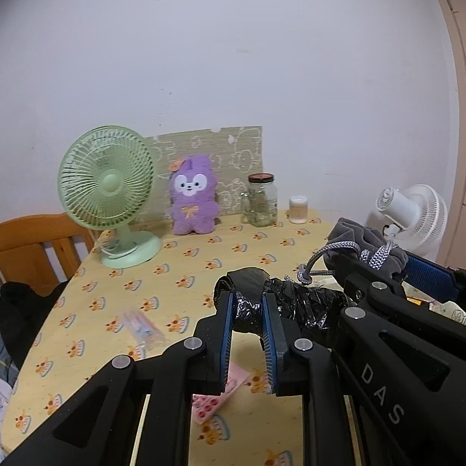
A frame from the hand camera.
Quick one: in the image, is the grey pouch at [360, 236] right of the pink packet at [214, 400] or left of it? right
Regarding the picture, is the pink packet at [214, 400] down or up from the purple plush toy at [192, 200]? down
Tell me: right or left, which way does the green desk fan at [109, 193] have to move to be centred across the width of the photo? right
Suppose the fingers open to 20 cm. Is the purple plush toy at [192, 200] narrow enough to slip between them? yes
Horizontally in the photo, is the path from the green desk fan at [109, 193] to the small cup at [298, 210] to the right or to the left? right
